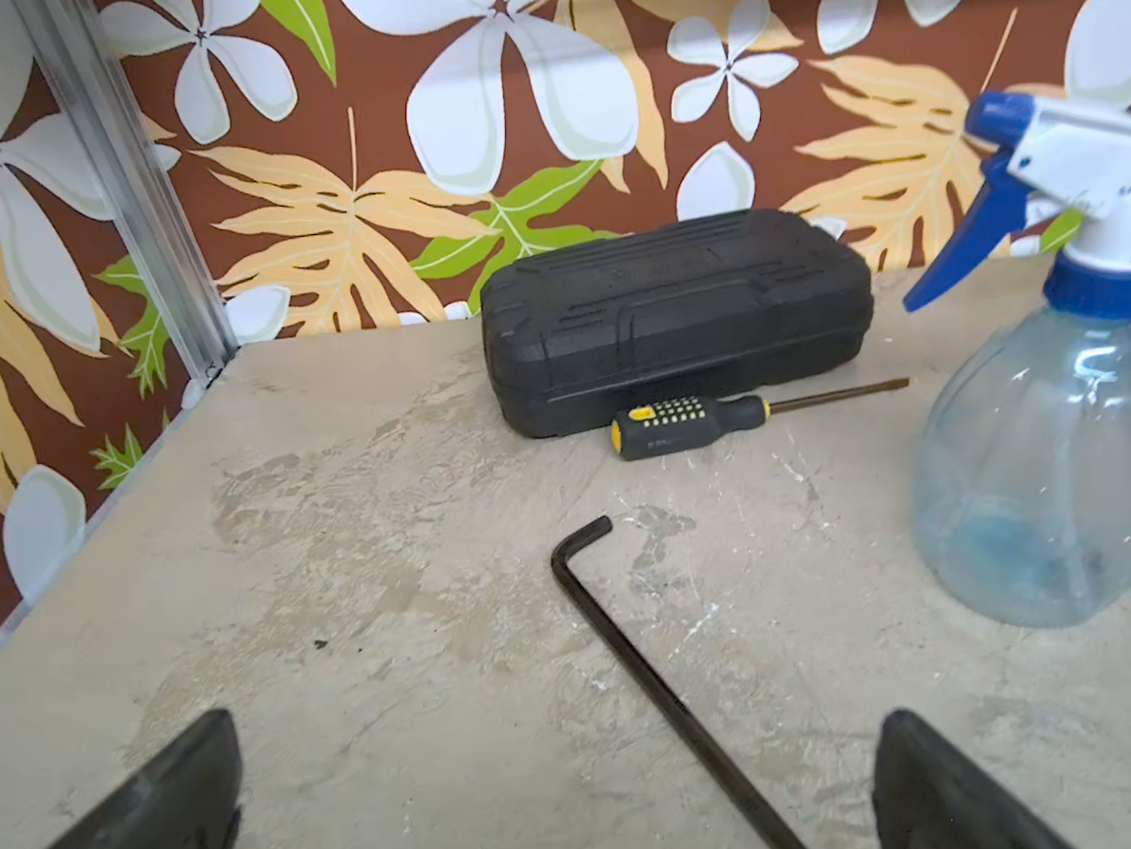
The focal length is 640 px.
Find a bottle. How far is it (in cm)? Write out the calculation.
Location: (1053, 451)
Edges: (979, 611), (1129, 115)
Apparent span = sqrt((1129 - 979)^2 + (611 - 115)^2) = 518 px
Real span ≈ 18.3 cm
Distance = focal length * real span / apparent span = 640 * 18.3 / 518 = 22.6 cm
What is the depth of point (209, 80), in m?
0.501
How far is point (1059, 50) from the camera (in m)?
0.476
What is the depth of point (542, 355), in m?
0.372
